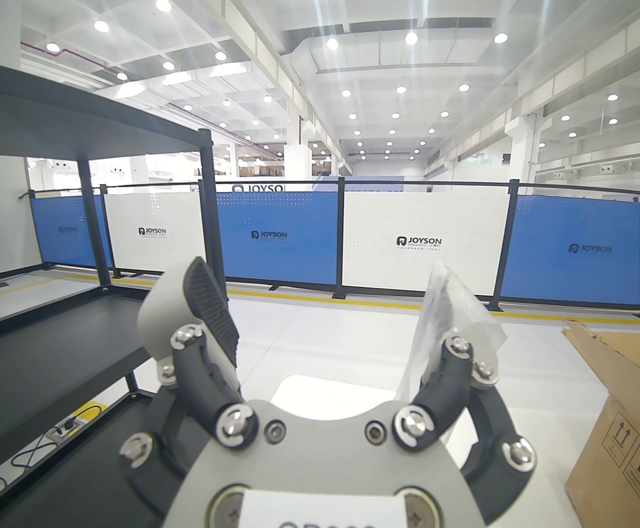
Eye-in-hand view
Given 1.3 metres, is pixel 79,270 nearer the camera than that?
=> No
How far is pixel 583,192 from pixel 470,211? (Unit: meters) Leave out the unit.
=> 1.05
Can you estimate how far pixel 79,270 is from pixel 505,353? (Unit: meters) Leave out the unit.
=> 4.68
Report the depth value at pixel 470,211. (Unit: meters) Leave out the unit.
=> 2.05
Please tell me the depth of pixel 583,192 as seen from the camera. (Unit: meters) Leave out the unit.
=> 1.93
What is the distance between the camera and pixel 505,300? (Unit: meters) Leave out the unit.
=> 2.18
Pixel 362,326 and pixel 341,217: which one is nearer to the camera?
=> pixel 362,326
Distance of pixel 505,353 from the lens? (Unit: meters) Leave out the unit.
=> 1.56
